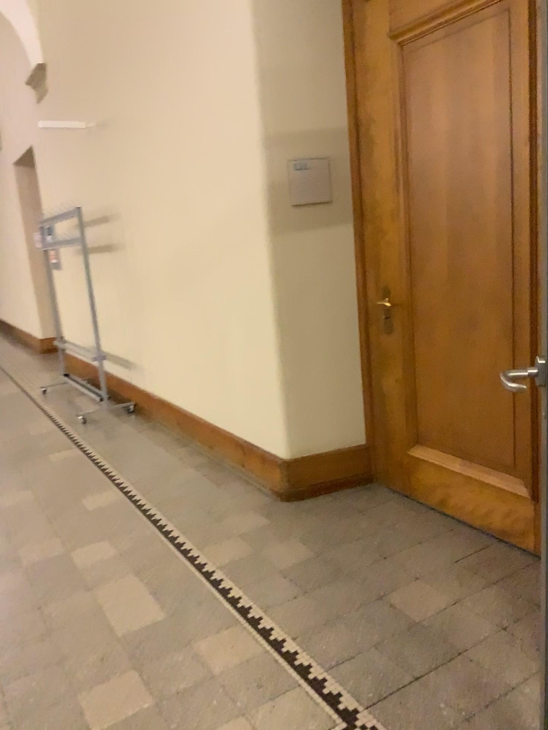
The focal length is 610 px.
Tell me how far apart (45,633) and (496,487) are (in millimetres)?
1881

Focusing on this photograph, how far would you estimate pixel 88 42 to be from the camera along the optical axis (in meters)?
4.66

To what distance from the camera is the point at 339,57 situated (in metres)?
2.96

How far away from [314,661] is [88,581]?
3.65 ft

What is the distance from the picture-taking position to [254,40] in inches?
112

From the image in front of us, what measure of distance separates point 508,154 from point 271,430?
174 centimetres

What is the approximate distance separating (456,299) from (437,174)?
1.77 ft

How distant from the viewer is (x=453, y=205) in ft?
8.30

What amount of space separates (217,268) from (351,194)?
0.87 metres

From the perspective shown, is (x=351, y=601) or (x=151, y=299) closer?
(x=351, y=601)

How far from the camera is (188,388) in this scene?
13.7ft

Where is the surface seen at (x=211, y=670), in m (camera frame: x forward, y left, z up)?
(2.00, 0.20, -1.03)

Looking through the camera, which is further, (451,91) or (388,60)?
(388,60)

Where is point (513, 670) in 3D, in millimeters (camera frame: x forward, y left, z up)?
(1890, -750, -975)

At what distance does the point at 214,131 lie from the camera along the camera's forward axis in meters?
3.25

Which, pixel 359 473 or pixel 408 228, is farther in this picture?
pixel 359 473

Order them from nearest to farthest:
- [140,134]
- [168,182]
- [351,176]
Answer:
[351,176] < [168,182] < [140,134]

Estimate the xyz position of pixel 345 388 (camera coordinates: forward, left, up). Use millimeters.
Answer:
(3254, -389, -165)

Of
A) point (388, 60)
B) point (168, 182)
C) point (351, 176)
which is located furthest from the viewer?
point (168, 182)

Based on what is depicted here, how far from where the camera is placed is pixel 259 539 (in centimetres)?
285

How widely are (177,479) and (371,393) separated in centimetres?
132

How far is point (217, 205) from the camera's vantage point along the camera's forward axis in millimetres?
3355

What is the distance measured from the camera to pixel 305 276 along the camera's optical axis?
3098mm
